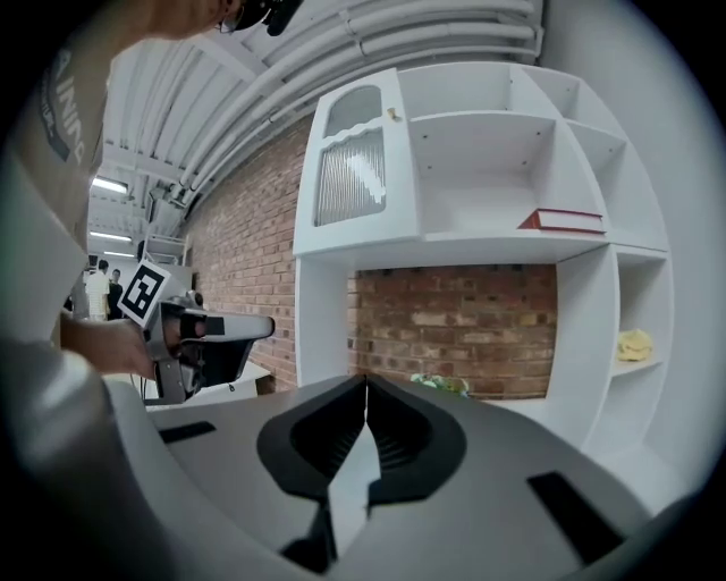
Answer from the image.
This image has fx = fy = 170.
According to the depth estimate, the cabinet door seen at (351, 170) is 354 millimetres from the camera.
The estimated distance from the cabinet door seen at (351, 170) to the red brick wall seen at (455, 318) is 530 millimetres.
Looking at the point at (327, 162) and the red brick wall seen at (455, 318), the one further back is the red brick wall seen at (455, 318).
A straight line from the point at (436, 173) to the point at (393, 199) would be 340 millimetres long.
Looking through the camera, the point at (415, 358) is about 577 millimetres away.
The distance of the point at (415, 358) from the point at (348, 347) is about 272 millimetres.
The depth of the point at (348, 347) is 686 millimetres.
